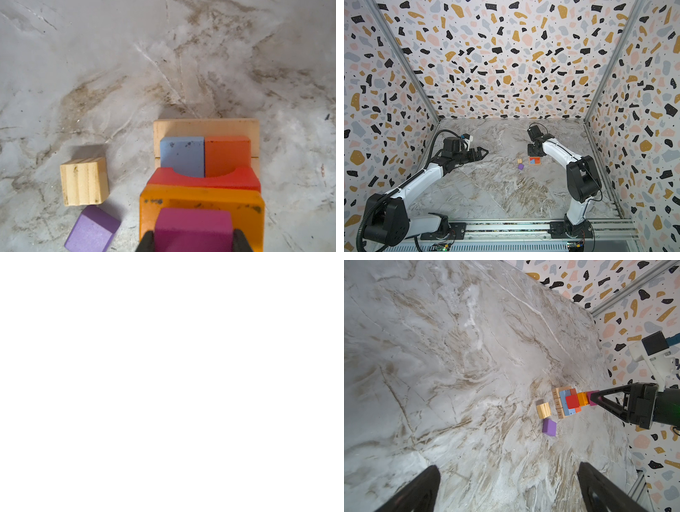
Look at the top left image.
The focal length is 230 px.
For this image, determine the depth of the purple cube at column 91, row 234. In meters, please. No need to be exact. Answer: 0.17 meters
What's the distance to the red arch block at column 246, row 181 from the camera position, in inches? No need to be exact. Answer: 5 inches
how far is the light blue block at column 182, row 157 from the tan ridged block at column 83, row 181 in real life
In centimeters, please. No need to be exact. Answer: 8 centimeters
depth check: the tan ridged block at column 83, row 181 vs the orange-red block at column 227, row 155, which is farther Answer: the tan ridged block
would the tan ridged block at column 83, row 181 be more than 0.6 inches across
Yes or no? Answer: yes
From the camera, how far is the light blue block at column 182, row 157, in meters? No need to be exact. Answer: 0.15 meters
